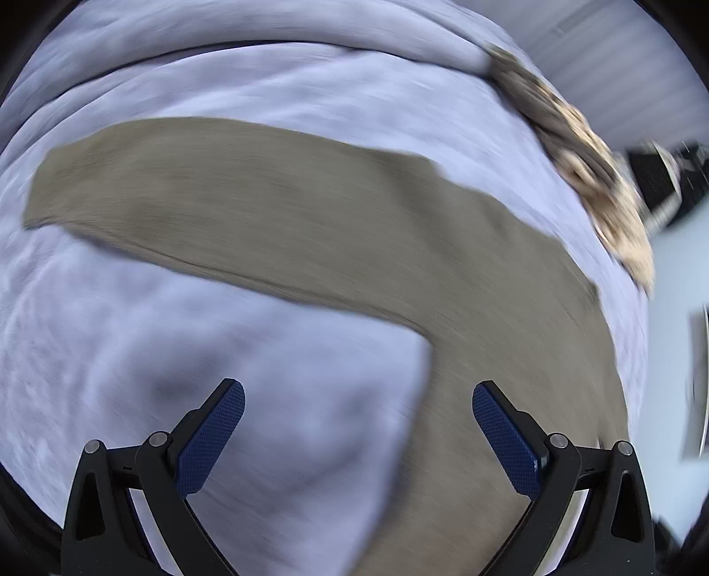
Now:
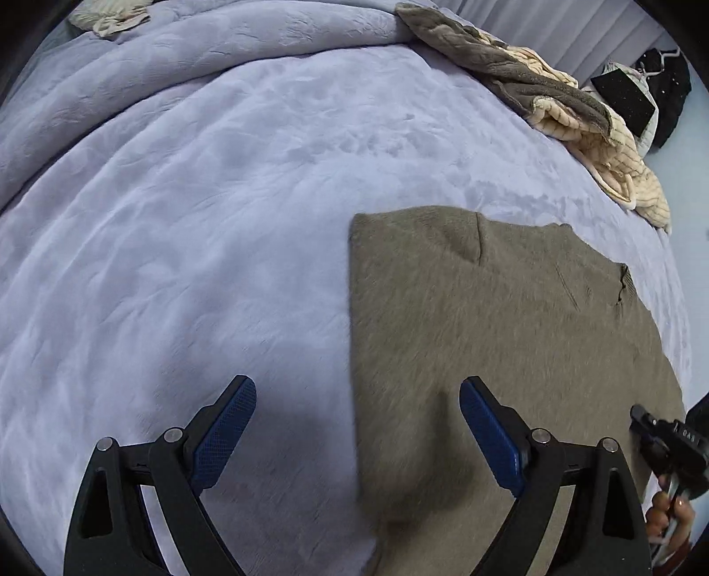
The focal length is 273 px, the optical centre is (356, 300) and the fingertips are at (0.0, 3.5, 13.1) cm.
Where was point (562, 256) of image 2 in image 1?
[550, 253]
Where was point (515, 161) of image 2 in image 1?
[539, 191]
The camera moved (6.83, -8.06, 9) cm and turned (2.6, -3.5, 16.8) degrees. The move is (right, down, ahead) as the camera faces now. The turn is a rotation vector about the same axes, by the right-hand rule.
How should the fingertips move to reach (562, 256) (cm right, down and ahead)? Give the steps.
In image 1: (550, 253)
Lens distortion: too large to triangulate
Depth ≈ 18.3 cm
Right of the camera ≈ 17.6 cm
Down from the camera ≈ -3.8 cm
From the fingertips = (right, down, depth) - fingertips = (17.6, -3.8, 18.3) - (0.0, 3.5, 13.1) = (17.6, -7.3, 5.2) cm
Between the fingers? no
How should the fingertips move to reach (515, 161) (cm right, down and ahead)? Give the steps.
In image 1: (539, 191)
Lens distortion: too large to triangulate
Depth ≈ 22.1 cm
Right of the camera ≈ 16.4 cm
Down from the camera ≈ -14.4 cm
From the fingertips = (right, down, depth) - fingertips = (16.4, -14.4, 22.1) - (0.0, 3.5, 13.1) = (16.4, -17.9, 9.0) cm
Between the fingers? no
